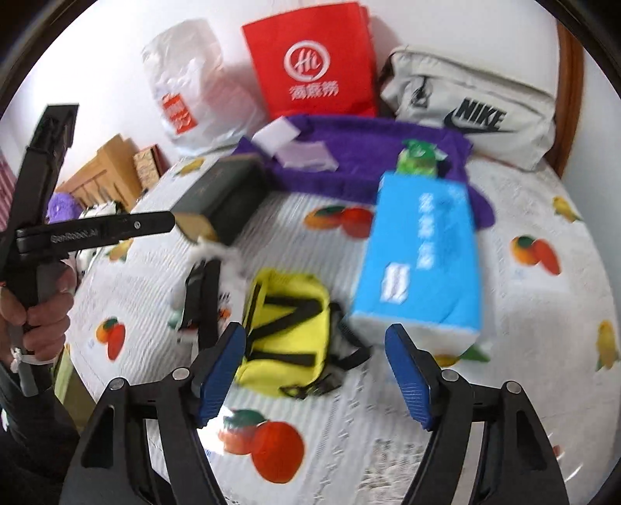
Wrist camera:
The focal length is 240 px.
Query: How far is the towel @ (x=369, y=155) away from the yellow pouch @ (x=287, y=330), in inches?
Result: About 11.6 inches.
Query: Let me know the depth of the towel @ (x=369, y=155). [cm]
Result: Maybe 34.2 centimeters.
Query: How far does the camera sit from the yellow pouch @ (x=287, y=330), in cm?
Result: 17.9 centimeters or so.
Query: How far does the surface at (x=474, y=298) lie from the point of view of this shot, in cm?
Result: Depth: 13.0 centimeters.
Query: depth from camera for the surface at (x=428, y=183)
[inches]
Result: Estimated at 7.7 inches.
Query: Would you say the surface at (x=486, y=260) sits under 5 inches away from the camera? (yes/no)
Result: no
